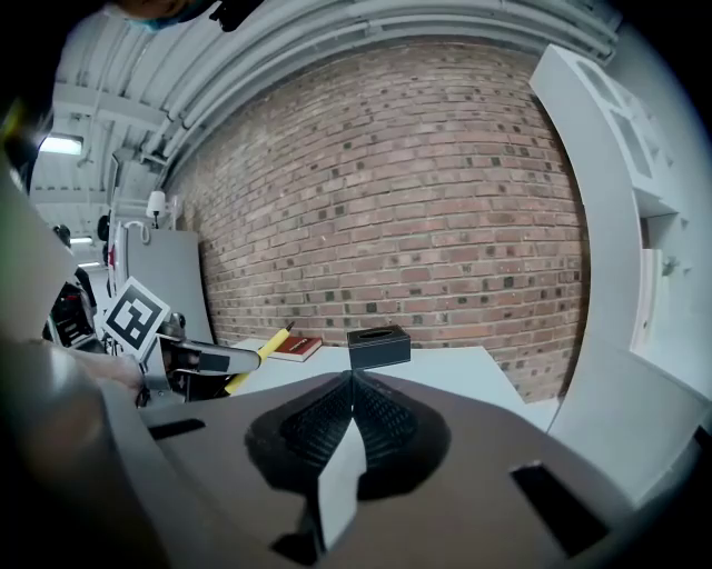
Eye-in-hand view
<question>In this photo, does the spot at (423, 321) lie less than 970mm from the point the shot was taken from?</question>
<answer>yep</answer>
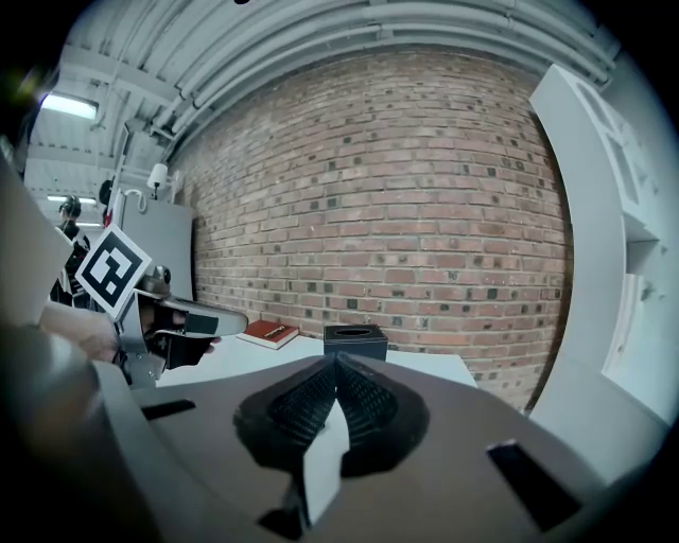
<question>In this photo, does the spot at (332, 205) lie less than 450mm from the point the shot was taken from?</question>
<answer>nope</answer>
